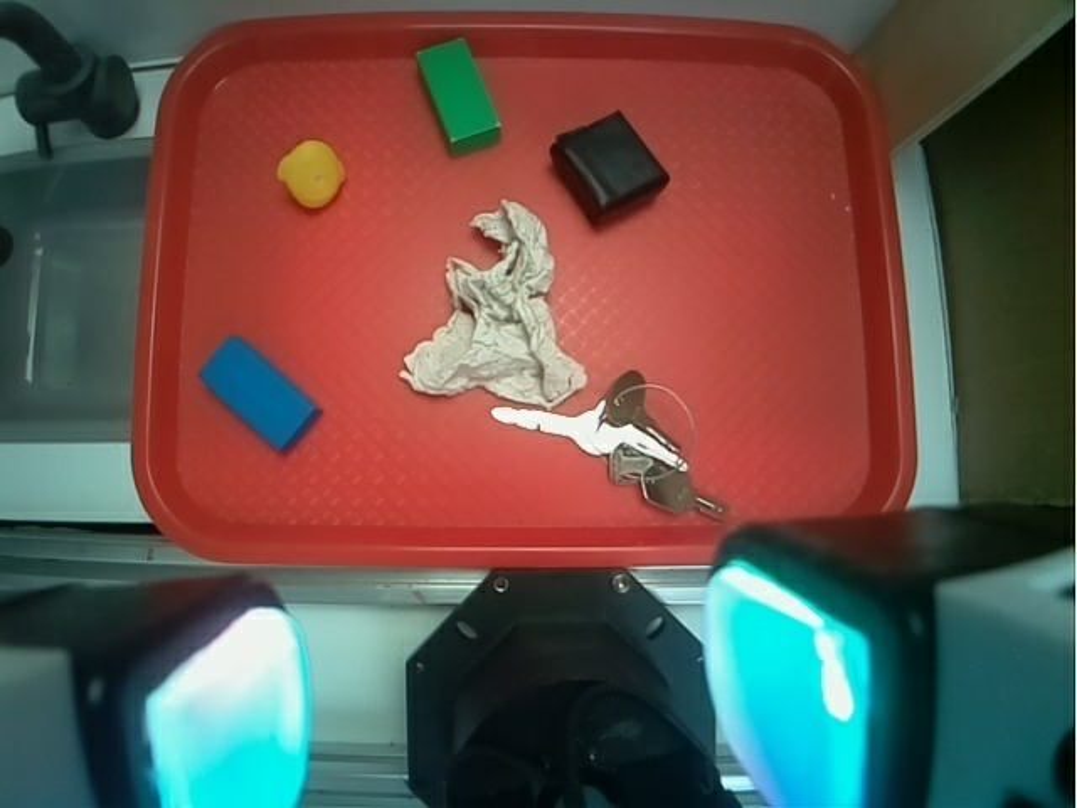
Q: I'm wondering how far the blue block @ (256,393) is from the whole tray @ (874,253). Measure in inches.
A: 13 in
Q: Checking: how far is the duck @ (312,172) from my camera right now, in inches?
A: 11 in
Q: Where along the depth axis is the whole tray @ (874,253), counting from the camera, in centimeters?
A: 29 cm
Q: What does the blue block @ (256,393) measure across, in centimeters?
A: 3 cm
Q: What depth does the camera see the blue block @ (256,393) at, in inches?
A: 11 in
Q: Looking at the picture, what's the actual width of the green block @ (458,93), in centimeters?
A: 3 cm
